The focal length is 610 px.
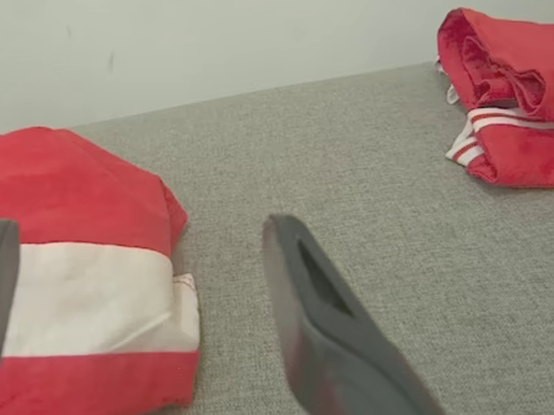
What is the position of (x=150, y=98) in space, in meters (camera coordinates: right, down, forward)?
(-0.128, -0.111, 0.608)

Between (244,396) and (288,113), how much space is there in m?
0.23

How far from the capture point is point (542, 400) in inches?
7.88

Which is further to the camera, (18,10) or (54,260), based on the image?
(18,10)

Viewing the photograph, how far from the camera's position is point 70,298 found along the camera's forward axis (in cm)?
18.7

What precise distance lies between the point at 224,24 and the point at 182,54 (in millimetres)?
49

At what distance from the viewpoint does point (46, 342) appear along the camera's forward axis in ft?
0.59

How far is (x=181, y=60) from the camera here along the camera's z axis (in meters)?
0.59

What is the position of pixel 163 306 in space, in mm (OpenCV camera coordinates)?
(-38, 33, 201)

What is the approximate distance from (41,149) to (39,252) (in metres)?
0.05

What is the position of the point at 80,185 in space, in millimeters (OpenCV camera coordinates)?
(-72, -8, 217)

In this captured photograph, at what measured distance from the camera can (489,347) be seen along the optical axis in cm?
21.8

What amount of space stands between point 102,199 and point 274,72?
416 millimetres

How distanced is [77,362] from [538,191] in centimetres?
21.0

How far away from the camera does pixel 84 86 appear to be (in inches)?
23.45

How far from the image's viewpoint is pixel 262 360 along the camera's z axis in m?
0.22

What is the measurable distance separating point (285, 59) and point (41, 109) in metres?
0.25

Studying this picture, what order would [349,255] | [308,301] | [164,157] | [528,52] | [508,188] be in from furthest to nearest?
[164,157]
[528,52]
[508,188]
[349,255]
[308,301]

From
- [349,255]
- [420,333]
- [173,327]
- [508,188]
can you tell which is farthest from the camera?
[508,188]

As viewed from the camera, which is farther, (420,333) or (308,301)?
(420,333)

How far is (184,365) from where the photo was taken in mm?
201

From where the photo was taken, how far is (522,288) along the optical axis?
0.783 ft

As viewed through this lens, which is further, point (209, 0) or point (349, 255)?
point (209, 0)
